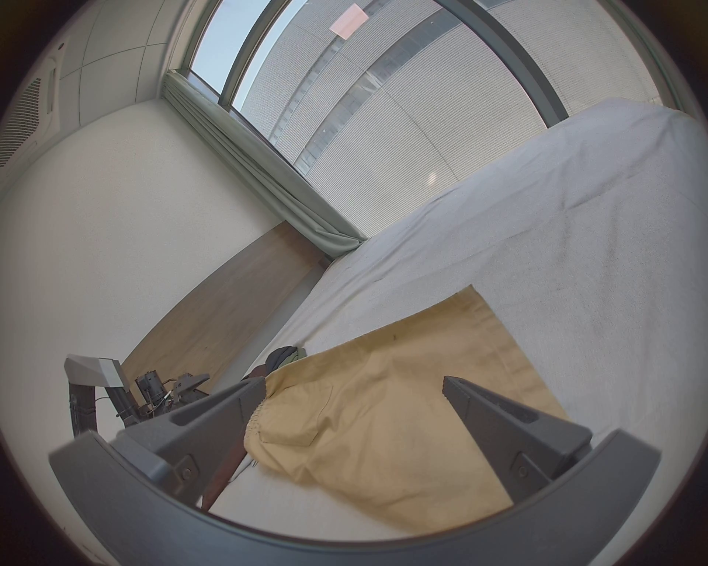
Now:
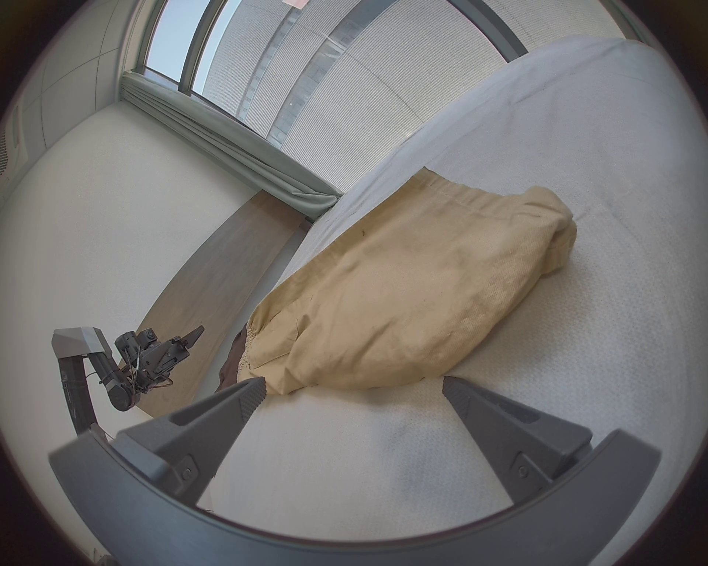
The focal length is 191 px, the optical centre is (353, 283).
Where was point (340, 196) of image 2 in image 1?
[362, 240]
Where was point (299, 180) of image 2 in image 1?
[325, 218]
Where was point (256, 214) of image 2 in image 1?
[277, 244]
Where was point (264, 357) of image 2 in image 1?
[278, 438]
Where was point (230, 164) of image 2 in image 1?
[259, 190]
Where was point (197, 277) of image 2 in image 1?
[209, 301]
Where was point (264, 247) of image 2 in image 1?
[280, 280]
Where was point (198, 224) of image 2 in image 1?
[218, 245]
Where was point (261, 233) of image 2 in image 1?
[279, 265]
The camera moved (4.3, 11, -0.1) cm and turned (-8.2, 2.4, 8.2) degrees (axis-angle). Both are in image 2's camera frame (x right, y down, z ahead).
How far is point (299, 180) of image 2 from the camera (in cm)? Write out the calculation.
Match in image 1: (325, 218)
Lens distortion: too large to triangulate
Estimated depth ≈ 109.2 cm
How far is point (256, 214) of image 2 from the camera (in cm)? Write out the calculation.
Match in image 1: (277, 244)
Lens distortion: too large to triangulate
Estimated depth ≈ 110.4 cm
